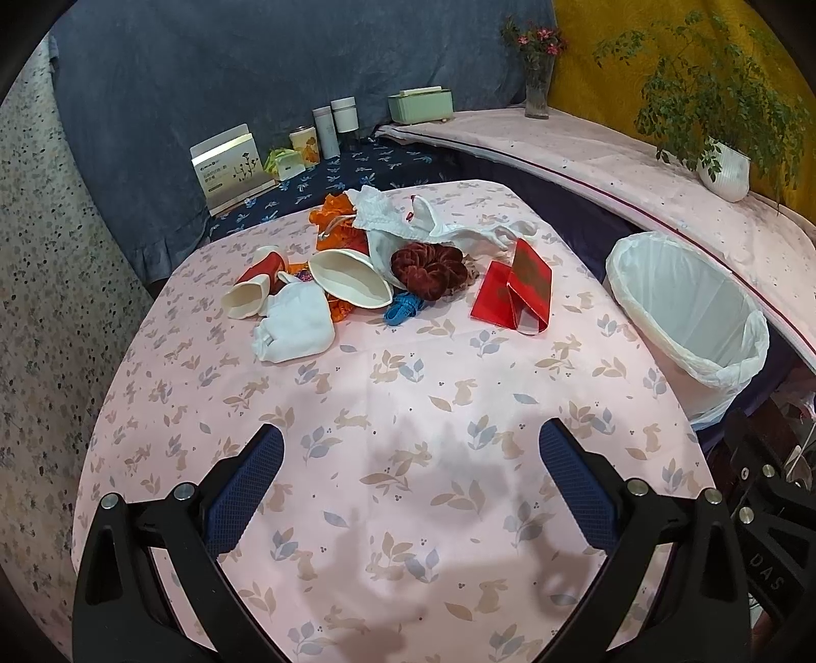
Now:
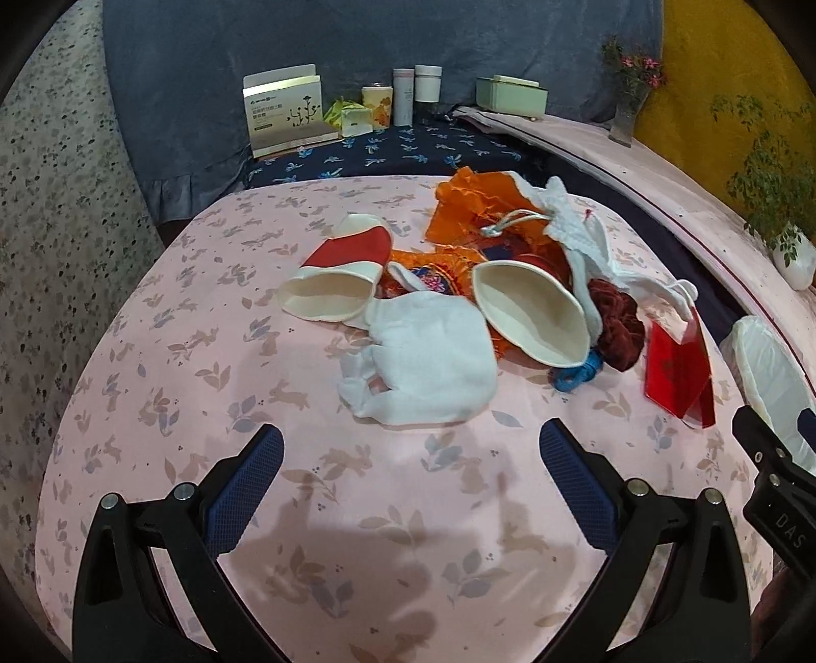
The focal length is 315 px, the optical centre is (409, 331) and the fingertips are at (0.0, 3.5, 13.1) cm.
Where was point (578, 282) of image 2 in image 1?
[371, 250]
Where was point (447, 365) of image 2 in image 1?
[300, 319]
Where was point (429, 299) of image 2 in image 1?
[293, 286]
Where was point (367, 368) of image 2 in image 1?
[264, 334]
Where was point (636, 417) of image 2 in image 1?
[460, 333]
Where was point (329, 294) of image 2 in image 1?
[251, 301]
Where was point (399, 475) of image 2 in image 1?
[282, 389]
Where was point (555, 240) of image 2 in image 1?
[359, 228]
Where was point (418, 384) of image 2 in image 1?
[287, 333]
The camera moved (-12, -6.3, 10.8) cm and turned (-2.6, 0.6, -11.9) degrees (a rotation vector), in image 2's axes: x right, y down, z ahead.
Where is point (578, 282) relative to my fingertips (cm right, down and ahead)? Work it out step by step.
Match in image 1: (371, 250)
Lens distortion: too large to triangulate
Depth by eye ≈ 16.6 cm
Right of the camera ≈ 10.0 cm
Down from the camera ≈ -2.9 cm
Offset = (right, down, depth) - fingertips = (10.0, -2.9, 16.6) - (0.0, 3.5, 13.1) = (10.0, -6.4, 3.5) cm
Between the fingers? no
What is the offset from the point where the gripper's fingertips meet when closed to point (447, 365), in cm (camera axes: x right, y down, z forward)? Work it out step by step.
Match in image 1: (300, 319)
Lens distortion: small
Corrected for the turn = (300, 319) rotated by (2.6, -0.6, 11.9) degrees = (302, 282)
Disparity in x = 302 - 447 = -145 px
Pixels from centre = 302 - 409 = -107 px
Depth = (focal length · move right - pixels from centre · move ahead) / disparity = (315 · (-12) - (-107) · 10.8) / (-145) = (-3780 - (-1155.6)) / (-145) = -2624.4 / (-145) = 18.1 cm
Right of the camera = (x - centre x) · depth / focal length = (447 - 409) · 18.1 / 315 = 2.2 cm
Down from the camera = (y - centre y) · depth / focal length = (365 - 331) · 18.1 / 315 = 2.0 cm
Offset = (right, down, depth) - fingertips = (2.2, 2.0, 18.1) - (0.0, 3.5, 13.1) = (2.2, -1.5, 5.0) cm
Between the fingers? no
